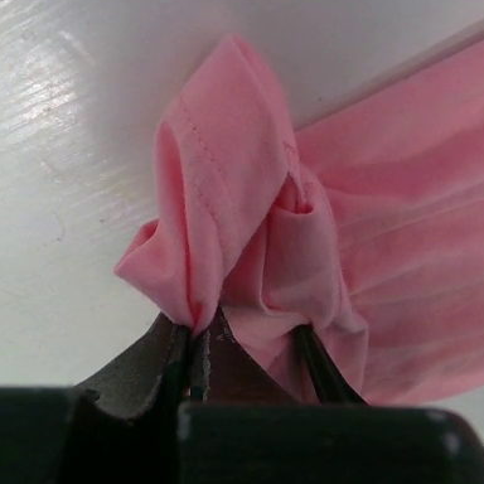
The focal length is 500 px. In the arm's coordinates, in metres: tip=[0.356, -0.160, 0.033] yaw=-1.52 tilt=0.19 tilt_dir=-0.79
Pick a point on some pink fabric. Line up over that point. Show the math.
Pink fabric: pixel (437, 224)
Where the gripper would land: (192, 251)
Gap right in the picture: about 0.083 m
Gap up in the picture: about 0.008 m
Picture right, in the arm's axes = (cos(yaw), sin(yaw)) = (cos(-1.52), sin(-1.52)) = (0.051, -0.999)
Picture up, in the arm's axes = (-sin(yaw), cos(yaw)) = (0.999, 0.051)
Move = gap right * picture right + gap up * picture up = 0.083 * (0.051, -0.999) + 0.008 * (0.999, 0.051) = (0.012, -0.083) m
Goal = tip + move = (0.356, -0.160) + (0.012, -0.083) = (0.368, -0.243) m
Distance to move = sqrt(0.012^2 + (-0.083)^2) = 0.084 m
Lined up before moving (within 0.02 m)? 0.084 >= 0.02, so no
